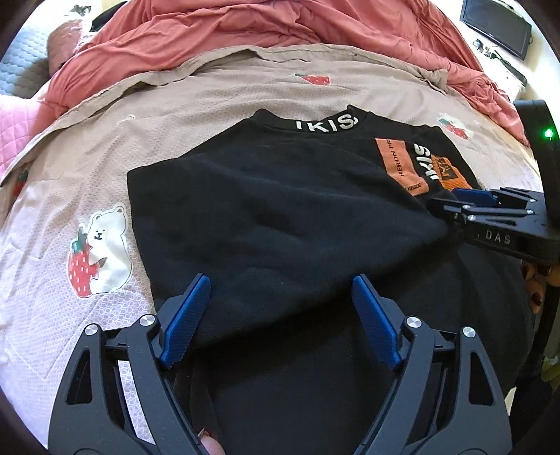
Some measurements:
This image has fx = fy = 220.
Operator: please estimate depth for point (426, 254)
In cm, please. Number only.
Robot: 13.6
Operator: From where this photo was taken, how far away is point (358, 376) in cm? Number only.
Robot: 9.1
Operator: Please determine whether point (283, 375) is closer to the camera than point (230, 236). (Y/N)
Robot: Y
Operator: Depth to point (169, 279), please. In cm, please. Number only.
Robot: 11.2
